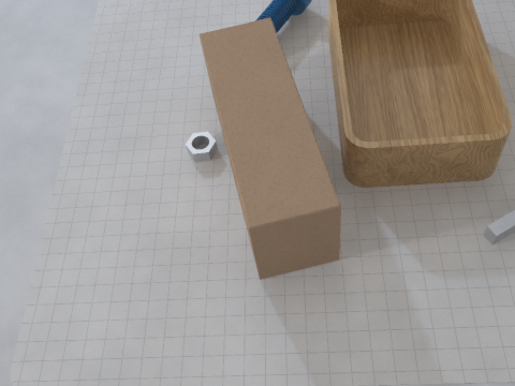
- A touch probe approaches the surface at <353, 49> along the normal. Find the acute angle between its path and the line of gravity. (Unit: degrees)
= 0
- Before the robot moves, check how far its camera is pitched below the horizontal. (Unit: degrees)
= 55
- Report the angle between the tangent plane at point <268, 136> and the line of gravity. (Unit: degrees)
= 90
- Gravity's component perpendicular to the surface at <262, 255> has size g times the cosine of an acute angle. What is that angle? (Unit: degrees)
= 90
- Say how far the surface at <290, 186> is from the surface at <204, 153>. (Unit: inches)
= 4.3
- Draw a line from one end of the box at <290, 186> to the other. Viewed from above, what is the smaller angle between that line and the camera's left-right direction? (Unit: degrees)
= 77
